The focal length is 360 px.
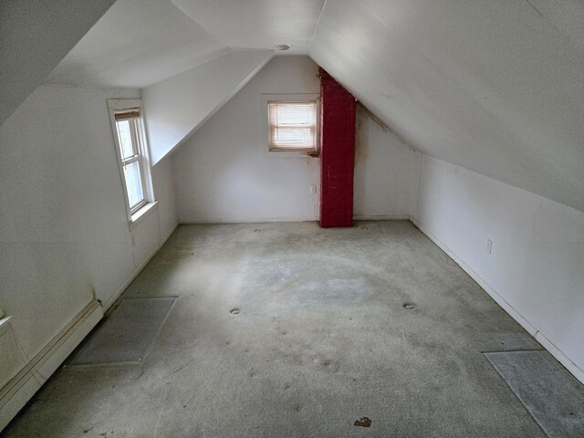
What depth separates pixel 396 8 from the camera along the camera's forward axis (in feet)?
4.56

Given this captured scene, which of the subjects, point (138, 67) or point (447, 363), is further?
point (138, 67)

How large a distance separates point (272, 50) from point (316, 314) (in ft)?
9.03

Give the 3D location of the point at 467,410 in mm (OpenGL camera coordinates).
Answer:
(970, -1056, -1989)

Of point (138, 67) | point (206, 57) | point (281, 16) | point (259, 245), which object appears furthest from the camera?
point (259, 245)

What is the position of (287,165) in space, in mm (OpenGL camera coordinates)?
(-58, 751, -5062)

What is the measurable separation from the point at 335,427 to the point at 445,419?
0.60m

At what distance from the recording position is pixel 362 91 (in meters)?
3.63

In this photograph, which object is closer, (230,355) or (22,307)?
(22,307)

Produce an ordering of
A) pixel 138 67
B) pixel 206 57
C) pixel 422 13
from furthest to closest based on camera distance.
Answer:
pixel 206 57 → pixel 138 67 → pixel 422 13

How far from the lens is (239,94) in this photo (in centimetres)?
479

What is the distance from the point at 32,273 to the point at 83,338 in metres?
0.75

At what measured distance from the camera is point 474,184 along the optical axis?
348 cm

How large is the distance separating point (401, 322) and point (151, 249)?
283 centimetres

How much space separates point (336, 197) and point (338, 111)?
112 centimetres

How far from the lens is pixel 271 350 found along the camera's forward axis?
2.52 m

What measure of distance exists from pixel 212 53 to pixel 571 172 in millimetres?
3064

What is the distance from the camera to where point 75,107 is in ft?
8.77

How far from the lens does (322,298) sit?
125 inches

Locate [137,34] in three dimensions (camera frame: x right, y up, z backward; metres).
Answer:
(-0.86, 1.03, -2.01)

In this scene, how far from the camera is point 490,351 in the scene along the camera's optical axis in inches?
96.3

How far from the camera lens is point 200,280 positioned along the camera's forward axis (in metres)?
3.55
